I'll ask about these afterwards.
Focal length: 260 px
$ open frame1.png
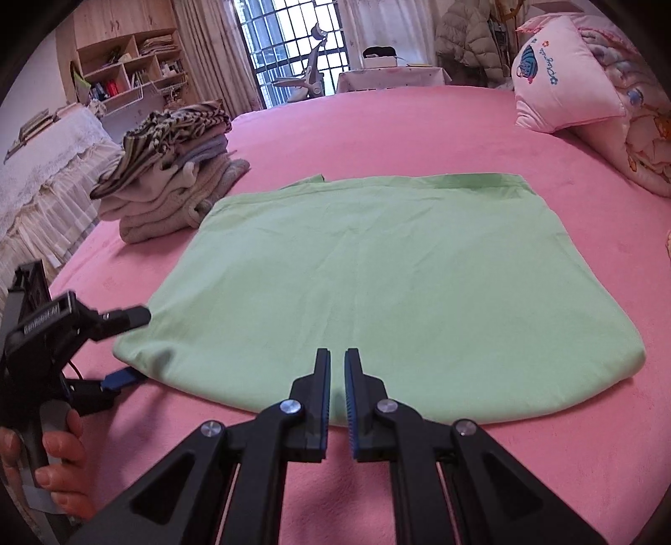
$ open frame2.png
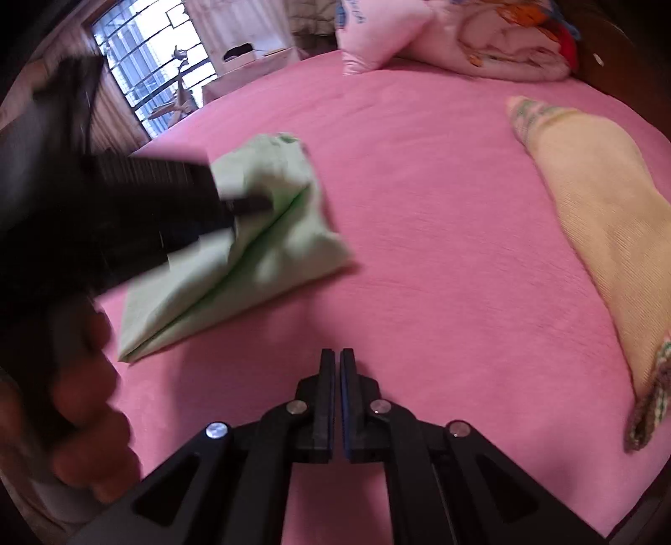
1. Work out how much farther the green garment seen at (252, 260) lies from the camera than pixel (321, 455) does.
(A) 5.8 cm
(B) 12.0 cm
B
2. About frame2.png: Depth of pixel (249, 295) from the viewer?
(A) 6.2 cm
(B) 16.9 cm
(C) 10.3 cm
B
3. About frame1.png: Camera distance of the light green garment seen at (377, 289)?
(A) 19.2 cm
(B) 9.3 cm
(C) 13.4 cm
A
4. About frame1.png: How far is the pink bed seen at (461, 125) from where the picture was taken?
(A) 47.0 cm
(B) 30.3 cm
A
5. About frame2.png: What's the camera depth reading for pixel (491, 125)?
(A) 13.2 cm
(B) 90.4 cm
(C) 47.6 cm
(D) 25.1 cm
D
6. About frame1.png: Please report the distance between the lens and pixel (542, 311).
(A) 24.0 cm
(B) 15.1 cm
B
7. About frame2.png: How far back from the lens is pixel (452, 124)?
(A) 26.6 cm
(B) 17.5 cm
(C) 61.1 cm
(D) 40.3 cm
A
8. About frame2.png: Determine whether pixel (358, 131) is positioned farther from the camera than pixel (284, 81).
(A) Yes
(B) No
B
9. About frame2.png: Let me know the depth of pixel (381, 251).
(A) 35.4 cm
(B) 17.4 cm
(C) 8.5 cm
B
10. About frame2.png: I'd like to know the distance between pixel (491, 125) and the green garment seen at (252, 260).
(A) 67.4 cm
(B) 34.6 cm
B
